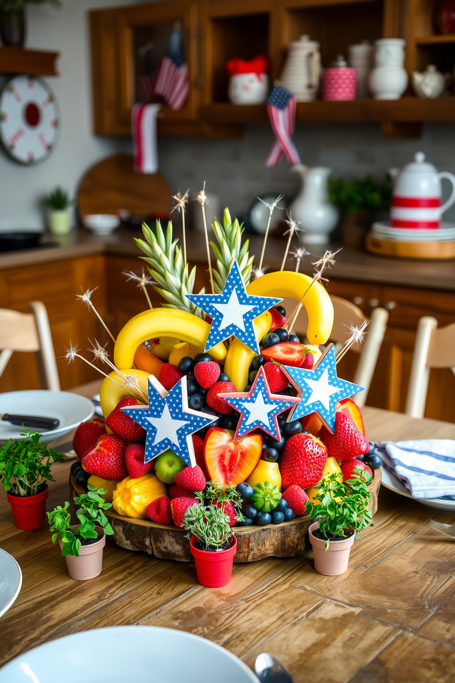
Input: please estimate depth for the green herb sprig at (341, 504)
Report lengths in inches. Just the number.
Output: 50.5
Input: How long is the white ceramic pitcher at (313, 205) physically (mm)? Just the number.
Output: 232
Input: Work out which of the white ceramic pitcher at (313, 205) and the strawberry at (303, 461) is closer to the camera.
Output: strawberry
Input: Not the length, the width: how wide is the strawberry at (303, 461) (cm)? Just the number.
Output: 5.5
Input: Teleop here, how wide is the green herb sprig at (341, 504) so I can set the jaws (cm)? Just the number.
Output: 8.5
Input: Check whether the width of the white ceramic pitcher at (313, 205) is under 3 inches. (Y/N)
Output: N.
